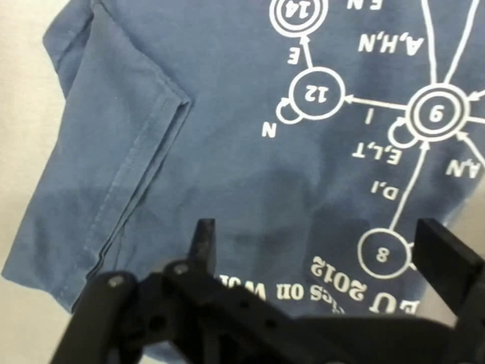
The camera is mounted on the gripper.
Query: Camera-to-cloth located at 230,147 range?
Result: 0.219 metres.
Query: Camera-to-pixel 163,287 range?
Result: 0.112 metres.
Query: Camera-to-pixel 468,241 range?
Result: 0.240 metres.
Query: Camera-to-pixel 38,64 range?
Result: 0.237 metres.
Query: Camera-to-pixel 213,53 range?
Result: 0.207 metres.
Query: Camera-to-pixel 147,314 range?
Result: 0.112 metres.
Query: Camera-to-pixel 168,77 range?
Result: 0.209 metres.
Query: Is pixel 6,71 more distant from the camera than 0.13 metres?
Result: Yes.
